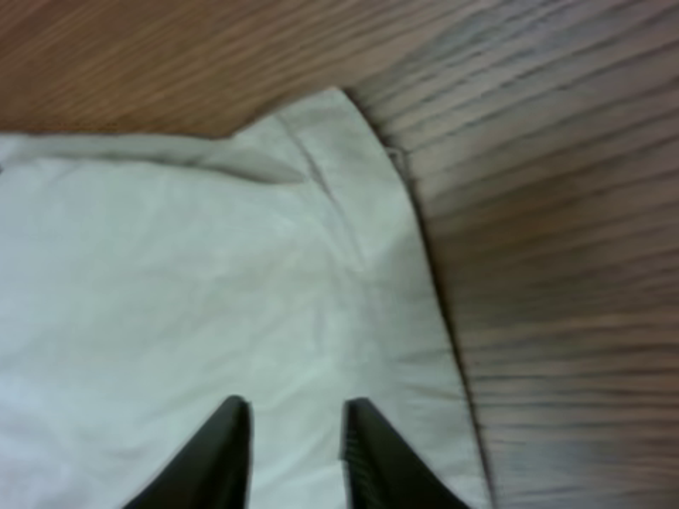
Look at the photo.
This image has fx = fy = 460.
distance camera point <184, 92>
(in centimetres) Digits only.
21.7

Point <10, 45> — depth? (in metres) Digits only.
0.246

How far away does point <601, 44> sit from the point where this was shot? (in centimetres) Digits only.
16.4

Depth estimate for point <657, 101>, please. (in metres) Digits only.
0.163

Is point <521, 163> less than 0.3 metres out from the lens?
Yes

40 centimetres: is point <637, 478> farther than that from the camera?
No

